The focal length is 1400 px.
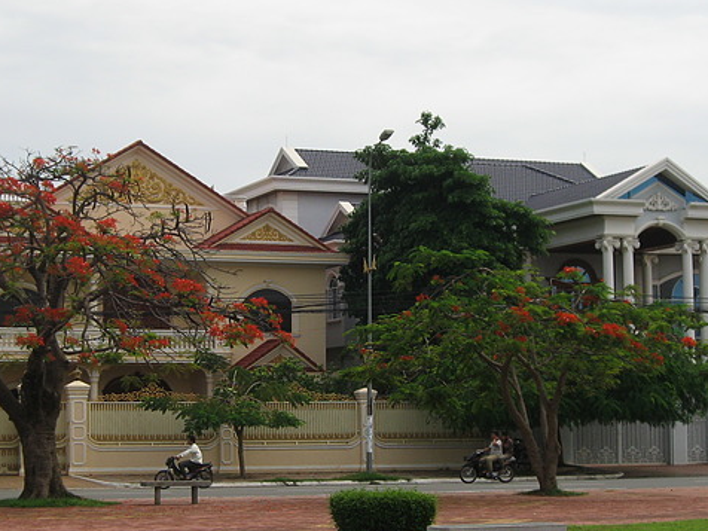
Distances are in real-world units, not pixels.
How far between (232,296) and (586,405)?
41.1 feet

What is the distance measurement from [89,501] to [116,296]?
3580mm

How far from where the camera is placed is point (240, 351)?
1751 inches

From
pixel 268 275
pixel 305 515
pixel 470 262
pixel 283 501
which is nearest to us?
pixel 305 515

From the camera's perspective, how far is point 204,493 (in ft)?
97.5

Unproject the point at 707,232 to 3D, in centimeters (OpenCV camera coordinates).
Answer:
(1174, -109, 4754)

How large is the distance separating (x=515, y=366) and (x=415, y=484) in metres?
6.42

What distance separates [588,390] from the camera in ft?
93.8

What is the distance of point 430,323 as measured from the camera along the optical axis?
25.9 meters

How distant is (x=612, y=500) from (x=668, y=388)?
11.9m

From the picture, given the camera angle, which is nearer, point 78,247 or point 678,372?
point 78,247

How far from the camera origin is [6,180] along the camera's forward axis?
77.8 ft

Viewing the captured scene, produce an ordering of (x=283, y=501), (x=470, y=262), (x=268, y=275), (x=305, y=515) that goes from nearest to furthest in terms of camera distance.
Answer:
(x=305, y=515) → (x=283, y=501) → (x=470, y=262) → (x=268, y=275)

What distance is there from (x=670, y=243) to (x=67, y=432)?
24.2 m

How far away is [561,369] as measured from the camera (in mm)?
26754

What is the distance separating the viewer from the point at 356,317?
1865 inches

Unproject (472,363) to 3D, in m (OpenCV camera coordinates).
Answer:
(2.25, 1.87, 26.92)

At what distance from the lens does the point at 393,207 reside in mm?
44348

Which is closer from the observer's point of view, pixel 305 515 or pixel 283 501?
pixel 305 515

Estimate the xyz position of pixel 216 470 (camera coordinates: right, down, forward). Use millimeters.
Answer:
(-3619, 5405, 36794)

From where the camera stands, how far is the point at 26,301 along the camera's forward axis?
23568 mm

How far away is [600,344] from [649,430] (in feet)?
57.5
